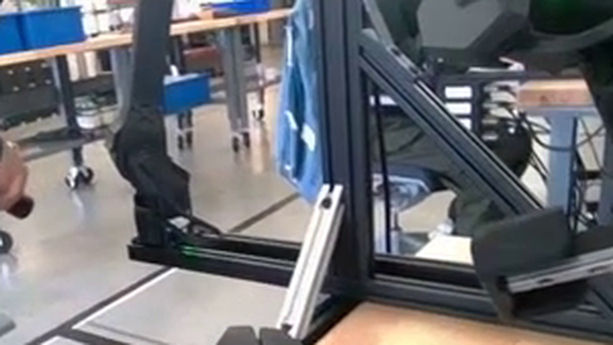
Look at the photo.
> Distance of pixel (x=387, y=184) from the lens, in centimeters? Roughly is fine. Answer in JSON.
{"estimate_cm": 60}
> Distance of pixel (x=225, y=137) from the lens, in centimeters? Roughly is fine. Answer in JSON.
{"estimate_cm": 523}
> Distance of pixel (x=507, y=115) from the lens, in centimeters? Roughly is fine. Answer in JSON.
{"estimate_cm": 192}
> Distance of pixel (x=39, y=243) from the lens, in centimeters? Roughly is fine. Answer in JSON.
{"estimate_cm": 347}
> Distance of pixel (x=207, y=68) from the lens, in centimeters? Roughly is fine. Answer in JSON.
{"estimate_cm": 538}
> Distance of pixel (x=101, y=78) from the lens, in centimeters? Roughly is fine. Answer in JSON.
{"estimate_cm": 463}
